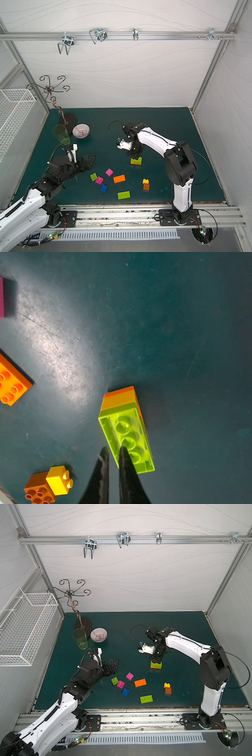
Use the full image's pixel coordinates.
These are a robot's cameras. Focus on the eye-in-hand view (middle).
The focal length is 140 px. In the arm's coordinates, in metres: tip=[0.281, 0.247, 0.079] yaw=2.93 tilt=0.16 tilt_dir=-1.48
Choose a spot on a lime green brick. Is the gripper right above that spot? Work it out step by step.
Lime green brick: at (126, 435)
Going straight down, the gripper lands at: (113, 428)
Gap right in the picture ~ 0.010 m
Gap up in the picture ~ -0.005 m
Picture right, in the arm's axes = (cos(yaw), sin(yaw)) = (cos(2.93), sin(2.93)) = (-0.978, 0.210)
Picture up, in the arm's axes = (-sin(yaw), cos(yaw)) = (-0.210, -0.978)
Move = gap right * picture right + gap up * picture up = 0.010 * (-0.978, 0.210) + (-0.005) * (-0.210, -0.978) = (-0.009, 0.007) m
New position = tip + move = (0.281, 0.247) + (-0.009, 0.007) = (0.272, 0.254) m
Length of the move = sqrt((-0.009)**2 + 0.007**2) = 0.011 m
Lined up (within 0.02 m)? 0.011 < 0.02, so yes
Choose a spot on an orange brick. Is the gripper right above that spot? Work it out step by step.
Orange brick: at (118, 398)
Going straight down, the gripper lands at: (113, 428)
Gap right in the picture ~ 0.004 m
Gap up in the picture ~ 0.016 m
Picture right, in the arm's axes = (cos(yaw), sin(yaw)) = (cos(2.93), sin(2.93)) = (-0.978, 0.210)
Picture up, in the arm's axes = (-sin(yaw), cos(yaw)) = (-0.210, -0.978)
Move = gap right * picture right + gap up * picture up = 0.004 * (-0.978, 0.210) + 0.016 * (-0.210, -0.978) = (-0.007, -0.015) m
New position = tip + move = (0.281, 0.247) + (-0.007, -0.015) = (0.274, 0.232) m
Length of the move = sqrt((-0.007)**2 + (-0.015)**2) = 0.017 m
Lined up (within 0.02 m)? 0.017 < 0.02, so yes
